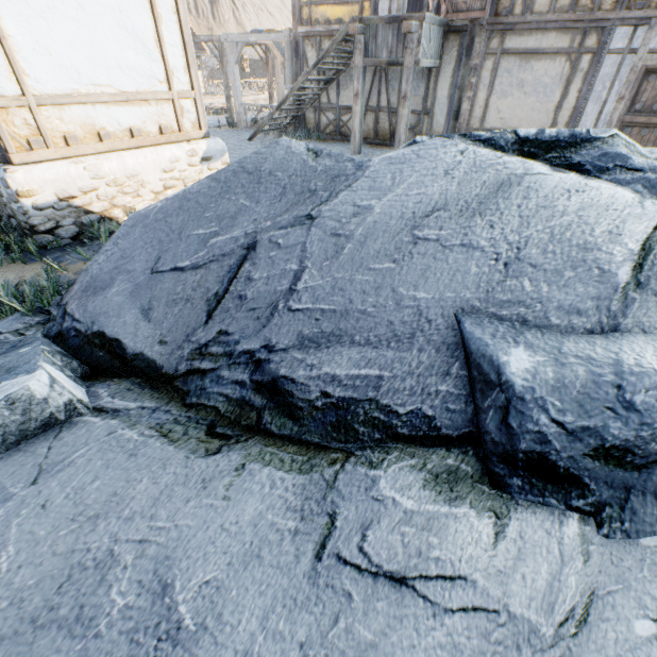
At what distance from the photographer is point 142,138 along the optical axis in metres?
5.37

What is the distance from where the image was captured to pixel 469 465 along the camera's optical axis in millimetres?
1877

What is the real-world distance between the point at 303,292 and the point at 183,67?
5.54 metres

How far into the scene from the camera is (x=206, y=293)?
2532mm

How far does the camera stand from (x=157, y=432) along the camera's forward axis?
6.94 ft

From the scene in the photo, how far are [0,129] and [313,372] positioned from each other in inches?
201

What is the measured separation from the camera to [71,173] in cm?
464

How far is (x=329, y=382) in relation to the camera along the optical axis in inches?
81.1

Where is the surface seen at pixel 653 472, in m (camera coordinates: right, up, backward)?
(1.65, -0.73, -1.71)

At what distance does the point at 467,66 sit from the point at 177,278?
10506mm

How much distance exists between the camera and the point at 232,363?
230 centimetres

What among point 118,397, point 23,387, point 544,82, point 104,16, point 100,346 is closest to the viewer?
point 23,387

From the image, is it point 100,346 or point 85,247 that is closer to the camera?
point 100,346

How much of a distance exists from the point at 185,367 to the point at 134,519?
98cm

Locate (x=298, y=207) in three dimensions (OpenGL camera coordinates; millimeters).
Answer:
(-227, 906, -2555)

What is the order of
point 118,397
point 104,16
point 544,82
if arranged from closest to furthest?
point 118,397 → point 104,16 → point 544,82

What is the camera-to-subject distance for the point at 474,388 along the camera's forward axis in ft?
6.17

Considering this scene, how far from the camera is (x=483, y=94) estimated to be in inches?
365

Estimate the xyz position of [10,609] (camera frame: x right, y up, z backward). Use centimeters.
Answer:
(-133, -118, -144)

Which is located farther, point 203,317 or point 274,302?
point 203,317

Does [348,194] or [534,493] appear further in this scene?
[348,194]

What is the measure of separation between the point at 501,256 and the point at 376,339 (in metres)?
0.93

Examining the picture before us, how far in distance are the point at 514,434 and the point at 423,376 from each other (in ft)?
1.77
